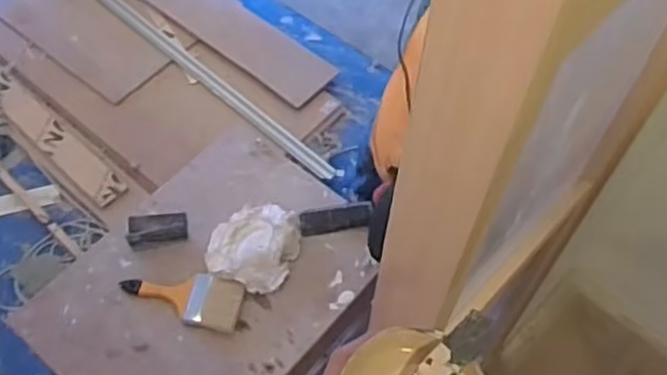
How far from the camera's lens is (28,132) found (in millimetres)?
2241

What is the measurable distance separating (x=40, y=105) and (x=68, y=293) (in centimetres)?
116.6

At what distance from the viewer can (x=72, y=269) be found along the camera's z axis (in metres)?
1.36

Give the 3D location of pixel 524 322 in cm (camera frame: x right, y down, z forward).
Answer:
(52.6, 37.1, 198.0)

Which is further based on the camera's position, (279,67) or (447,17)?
(279,67)

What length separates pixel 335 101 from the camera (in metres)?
2.34

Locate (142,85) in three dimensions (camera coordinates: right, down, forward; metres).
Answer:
(-0.641, -0.343, 2.342)

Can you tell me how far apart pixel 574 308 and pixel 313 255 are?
0.94 m

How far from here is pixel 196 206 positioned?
1.44m

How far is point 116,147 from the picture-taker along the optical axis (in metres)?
2.21

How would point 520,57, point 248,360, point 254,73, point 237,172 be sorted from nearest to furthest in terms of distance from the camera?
1. point 520,57
2. point 248,360
3. point 237,172
4. point 254,73

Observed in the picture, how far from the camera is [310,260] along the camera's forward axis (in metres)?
1.39

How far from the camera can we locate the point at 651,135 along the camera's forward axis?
1.95 m

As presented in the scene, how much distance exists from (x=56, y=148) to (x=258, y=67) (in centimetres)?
71.5

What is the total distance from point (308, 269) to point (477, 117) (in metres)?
0.99

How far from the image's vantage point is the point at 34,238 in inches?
81.92

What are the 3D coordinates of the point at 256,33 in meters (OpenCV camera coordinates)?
(-0.280, -0.556, 2.537)

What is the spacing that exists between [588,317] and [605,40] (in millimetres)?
1475

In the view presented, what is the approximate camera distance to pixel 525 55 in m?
0.36

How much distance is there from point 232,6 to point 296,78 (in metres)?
0.45

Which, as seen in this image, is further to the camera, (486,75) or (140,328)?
(140,328)

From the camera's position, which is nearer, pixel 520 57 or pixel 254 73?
pixel 520 57

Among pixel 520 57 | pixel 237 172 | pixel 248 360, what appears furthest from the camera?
pixel 237 172
